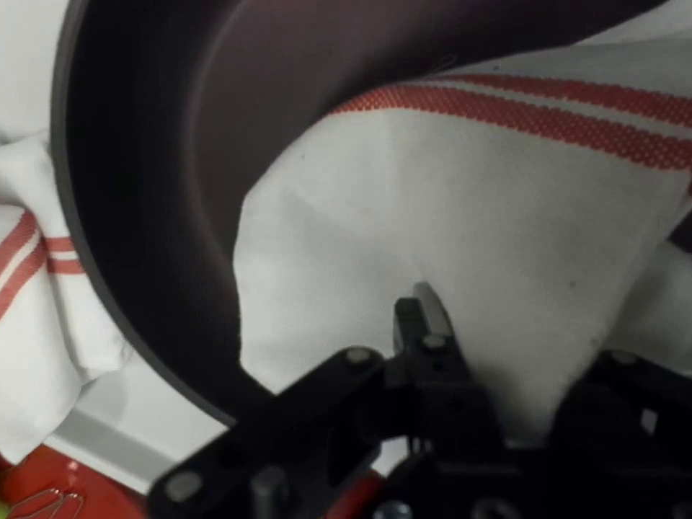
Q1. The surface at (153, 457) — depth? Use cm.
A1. 38.0 centimeters

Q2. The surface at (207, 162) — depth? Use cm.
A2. 27.5 centimeters

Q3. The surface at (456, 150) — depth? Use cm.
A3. 14.7 centimeters

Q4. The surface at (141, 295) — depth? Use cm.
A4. 26.8 centimeters

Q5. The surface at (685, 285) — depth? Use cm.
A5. 13.3 centimeters

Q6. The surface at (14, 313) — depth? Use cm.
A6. 31.5 centimeters

